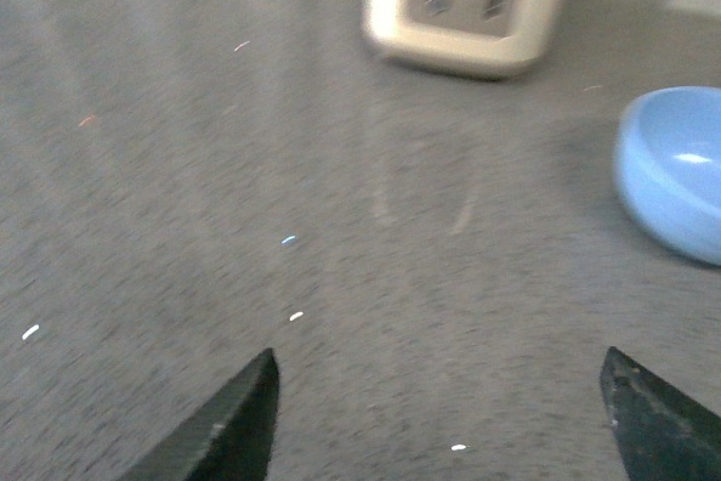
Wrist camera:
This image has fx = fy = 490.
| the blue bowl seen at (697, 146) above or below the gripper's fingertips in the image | above |
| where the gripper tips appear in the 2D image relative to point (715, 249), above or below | below |
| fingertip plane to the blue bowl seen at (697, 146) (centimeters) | 25 |
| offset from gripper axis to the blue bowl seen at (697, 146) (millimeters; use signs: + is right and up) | [203, -25] |
